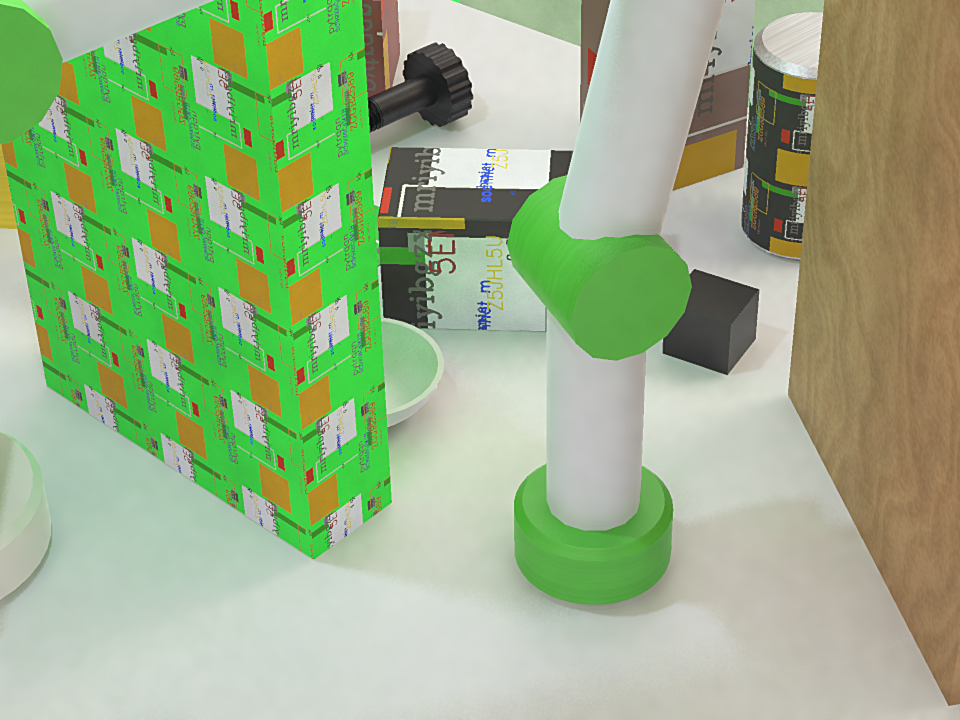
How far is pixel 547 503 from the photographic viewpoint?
3.131 ft

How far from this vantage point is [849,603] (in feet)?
3.117

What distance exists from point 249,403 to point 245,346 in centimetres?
3.3

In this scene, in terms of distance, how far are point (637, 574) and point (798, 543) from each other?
8.8 centimetres

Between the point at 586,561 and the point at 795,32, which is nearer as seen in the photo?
the point at 586,561

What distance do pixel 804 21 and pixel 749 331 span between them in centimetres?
17.1

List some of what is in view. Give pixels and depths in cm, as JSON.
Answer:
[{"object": "block", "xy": [714, 323], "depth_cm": 106.5}]

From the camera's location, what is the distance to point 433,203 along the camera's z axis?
3.547 feet

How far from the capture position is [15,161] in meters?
0.990

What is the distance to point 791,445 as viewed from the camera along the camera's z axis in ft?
3.399

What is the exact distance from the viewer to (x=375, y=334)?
0.941 metres

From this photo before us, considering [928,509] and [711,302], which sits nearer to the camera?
[928,509]

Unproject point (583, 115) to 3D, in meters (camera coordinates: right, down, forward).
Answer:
(0.041, -0.097, 0.839)

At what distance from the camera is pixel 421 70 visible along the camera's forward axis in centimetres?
125.7

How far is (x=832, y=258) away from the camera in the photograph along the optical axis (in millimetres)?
968

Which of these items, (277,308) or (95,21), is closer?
(95,21)

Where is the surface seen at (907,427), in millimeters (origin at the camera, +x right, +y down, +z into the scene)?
(183, 29, 902)

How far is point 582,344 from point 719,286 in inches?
9.69
